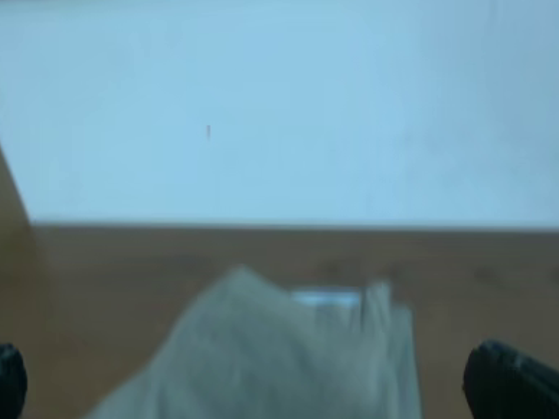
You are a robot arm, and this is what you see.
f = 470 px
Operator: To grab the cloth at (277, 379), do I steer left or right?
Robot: Hmm, right.
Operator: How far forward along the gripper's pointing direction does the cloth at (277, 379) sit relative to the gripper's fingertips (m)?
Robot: Approximately 0.263 m.
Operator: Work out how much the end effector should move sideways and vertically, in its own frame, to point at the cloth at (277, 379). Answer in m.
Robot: The gripper should go 0.029 m right and 0.286 m down.
